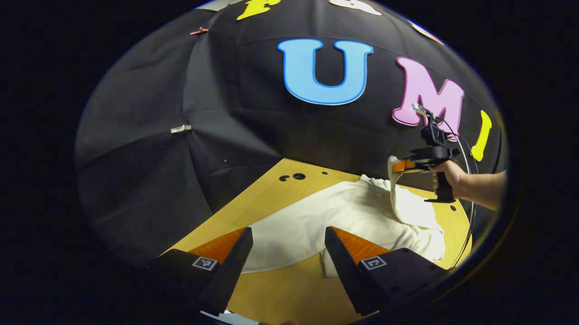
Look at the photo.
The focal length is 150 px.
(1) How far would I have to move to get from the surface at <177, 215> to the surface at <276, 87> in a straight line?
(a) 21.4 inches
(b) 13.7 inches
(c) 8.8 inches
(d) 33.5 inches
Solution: d
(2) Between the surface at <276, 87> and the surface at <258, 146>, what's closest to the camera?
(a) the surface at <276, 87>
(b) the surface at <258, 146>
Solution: a
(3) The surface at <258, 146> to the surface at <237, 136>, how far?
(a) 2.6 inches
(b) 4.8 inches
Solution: b
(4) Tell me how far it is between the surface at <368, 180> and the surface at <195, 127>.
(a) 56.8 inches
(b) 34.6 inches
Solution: b
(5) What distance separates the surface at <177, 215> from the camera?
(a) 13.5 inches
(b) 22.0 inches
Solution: b
